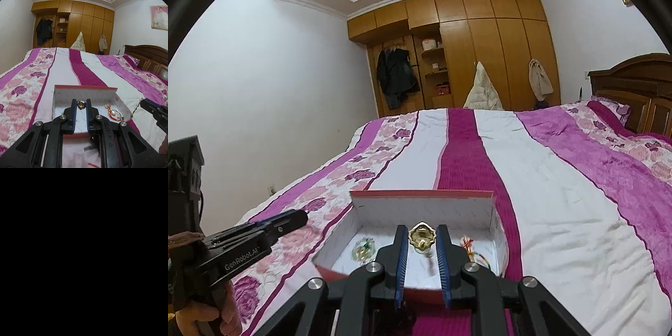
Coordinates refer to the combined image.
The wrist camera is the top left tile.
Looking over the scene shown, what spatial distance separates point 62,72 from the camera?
1.971ft

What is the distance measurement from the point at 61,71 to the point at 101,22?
2.617 meters

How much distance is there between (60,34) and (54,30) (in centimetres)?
31.7

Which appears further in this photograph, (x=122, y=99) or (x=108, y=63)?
(x=108, y=63)

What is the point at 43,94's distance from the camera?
33.1 cm

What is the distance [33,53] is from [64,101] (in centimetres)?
102.7

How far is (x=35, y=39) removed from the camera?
7.550 ft

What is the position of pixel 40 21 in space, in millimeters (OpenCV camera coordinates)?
(-1602, -2361, 1950)

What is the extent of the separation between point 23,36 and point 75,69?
2377mm

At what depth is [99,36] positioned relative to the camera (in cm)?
233.9

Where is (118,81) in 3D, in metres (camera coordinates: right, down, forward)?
(0.288, -0.017, 0.615)

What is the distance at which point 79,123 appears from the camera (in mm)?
244

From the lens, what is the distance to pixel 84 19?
76.68 inches

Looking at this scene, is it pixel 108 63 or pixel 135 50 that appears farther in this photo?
pixel 135 50

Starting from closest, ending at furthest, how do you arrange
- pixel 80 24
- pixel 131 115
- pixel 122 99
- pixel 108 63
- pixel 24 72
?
pixel 131 115 → pixel 122 99 → pixel 24 72 → pixel 108 63 → pixel 80 24

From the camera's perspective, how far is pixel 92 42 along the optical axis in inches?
95.03

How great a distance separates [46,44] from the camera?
249.5 centimetres

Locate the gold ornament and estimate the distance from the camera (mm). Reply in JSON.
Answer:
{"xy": [81, 105], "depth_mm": 119}
